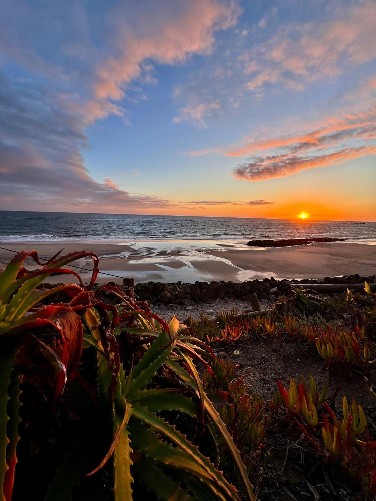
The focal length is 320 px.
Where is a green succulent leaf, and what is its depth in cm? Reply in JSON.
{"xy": [151, 361], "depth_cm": 111.4}
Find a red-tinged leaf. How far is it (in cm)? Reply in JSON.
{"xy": [66, 333], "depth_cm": 86.1}
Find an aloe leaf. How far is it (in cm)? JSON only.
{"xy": [169, 455], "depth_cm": 92.8}
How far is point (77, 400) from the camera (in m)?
0.98
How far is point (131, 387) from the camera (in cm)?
103.5
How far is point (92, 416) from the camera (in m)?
0.98
